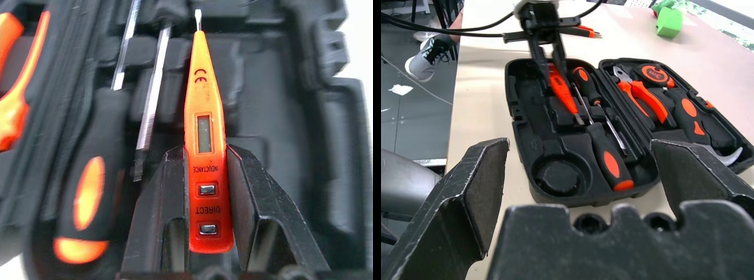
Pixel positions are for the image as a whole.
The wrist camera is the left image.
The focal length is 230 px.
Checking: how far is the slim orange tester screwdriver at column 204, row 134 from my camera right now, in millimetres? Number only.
90

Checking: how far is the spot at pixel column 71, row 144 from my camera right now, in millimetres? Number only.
104

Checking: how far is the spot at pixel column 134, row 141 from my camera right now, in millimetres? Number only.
110

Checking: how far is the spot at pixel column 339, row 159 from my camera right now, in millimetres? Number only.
93

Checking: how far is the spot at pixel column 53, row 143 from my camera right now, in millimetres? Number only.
102

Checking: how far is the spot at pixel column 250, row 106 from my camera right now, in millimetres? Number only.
120

